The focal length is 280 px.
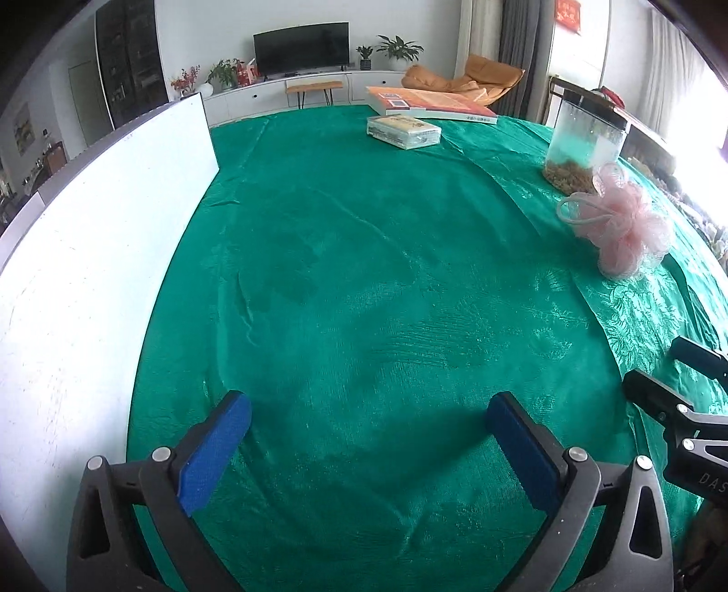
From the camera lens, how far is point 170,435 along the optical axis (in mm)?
98

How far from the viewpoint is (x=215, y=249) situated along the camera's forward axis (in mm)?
170

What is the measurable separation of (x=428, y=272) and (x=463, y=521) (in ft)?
0.418

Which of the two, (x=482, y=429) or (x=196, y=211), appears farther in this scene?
(x=196, y=211)

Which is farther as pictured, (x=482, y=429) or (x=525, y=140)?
(x=525, y=140)

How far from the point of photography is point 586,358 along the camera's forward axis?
121 millimetres

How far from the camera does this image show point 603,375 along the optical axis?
0.114 m

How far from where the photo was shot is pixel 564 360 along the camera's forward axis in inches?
4.78

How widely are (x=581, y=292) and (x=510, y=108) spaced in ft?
8.124

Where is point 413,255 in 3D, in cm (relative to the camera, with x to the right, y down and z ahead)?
(2.8, -3.5, 16.5)

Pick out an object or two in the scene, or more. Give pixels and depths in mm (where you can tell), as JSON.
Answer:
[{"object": "orange book", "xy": [427, 103], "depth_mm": 349}, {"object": "white board", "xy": [90, 255]}, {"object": "tissue pack", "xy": [404, 131], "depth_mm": 248}]

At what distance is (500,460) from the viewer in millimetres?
96

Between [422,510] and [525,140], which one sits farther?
[525,140]

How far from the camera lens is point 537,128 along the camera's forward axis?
0.411 meters

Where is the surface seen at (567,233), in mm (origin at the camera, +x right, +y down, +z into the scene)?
(169, -68, 187)

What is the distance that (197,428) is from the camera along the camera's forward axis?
7.7 centimetres

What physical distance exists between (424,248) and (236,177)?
0.672ft

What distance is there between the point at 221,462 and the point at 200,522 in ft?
0.128
